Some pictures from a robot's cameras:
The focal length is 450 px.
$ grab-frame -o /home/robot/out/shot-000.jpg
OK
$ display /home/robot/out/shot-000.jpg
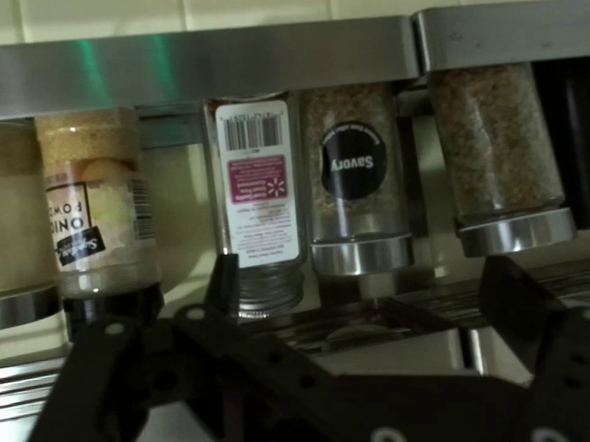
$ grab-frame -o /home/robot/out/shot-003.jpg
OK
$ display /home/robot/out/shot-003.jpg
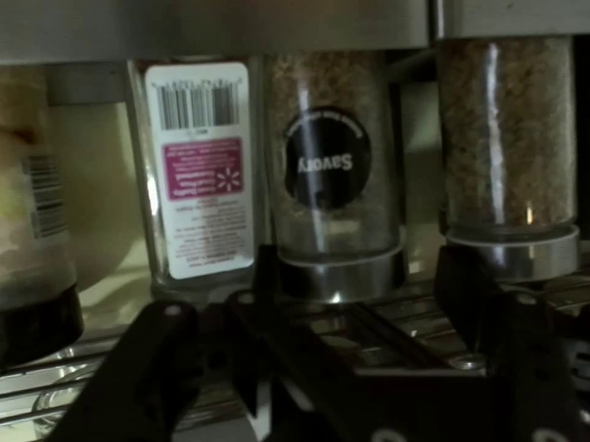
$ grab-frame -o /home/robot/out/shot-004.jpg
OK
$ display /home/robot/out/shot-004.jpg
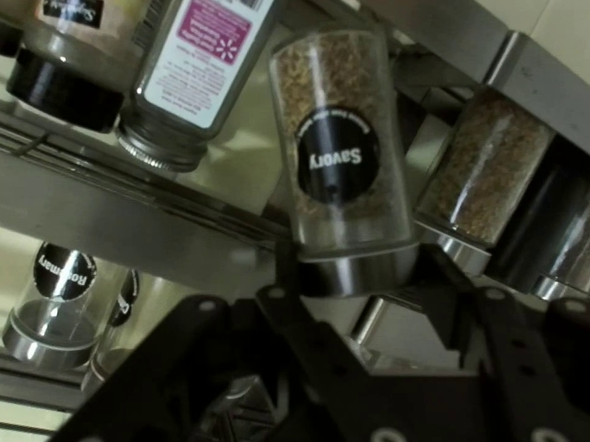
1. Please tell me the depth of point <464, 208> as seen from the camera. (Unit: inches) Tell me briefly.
Measured from the camera, point <464, 208> is 8.5 inches away.
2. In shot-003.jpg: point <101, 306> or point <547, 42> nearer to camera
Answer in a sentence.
Out of point <101, 306> and point <547, 42>, closest to the camera is point <547, 42>.
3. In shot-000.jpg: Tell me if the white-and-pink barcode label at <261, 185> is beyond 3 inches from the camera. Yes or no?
Yes
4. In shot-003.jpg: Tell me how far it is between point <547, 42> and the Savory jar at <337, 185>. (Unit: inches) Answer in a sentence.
Measured in 3D, the distance from point <547, 42> to the Savory jar at <337, 185> is 3.0 inches.
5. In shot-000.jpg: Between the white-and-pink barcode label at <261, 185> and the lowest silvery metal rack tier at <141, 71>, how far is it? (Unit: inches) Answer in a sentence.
Measured in 3D, the distance from the lowest silvery metal rack tier at <141, 71> to the white-and-pink barcode label at <261, 185> is 2.5 inches.
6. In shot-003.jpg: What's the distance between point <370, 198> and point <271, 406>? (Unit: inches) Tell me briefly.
Point <370, 198> and point <271, 406> sit about 2.7 inches from each other.
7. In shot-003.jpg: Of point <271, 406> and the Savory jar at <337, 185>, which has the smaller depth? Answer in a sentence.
Between point <271, 406> and the Savory jar at <337, 185>, the lens is nearest to point <271, 406>.
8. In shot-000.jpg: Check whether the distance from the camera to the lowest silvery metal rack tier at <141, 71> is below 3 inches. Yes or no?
No
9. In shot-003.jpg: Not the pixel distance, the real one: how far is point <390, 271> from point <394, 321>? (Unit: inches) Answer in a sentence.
Measured point to point, point <390, 271> and point <394, 321> are 2.5 inches apart.
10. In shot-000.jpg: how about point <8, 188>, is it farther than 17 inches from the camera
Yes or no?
No
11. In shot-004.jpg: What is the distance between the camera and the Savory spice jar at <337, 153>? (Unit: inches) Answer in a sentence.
The distance from the camera to the Savory spice jar at <337, 153> comes out to 5.7 inches.
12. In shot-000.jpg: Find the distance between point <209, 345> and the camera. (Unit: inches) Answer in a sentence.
From the look of it, point <209, 345> is 3.9 inches from the camera.
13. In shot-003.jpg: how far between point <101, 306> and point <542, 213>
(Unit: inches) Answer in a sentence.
The direct distance between point <101, 306> and point <542, 213> works out to 7.0 inches.
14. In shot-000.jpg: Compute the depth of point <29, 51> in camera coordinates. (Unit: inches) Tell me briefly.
Point <29, 51> lies at roughly 5.9 inches from the camera.
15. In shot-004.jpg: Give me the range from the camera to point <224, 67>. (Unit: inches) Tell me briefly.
The distance from the camera to point <224, 67> is 7.3 inches.
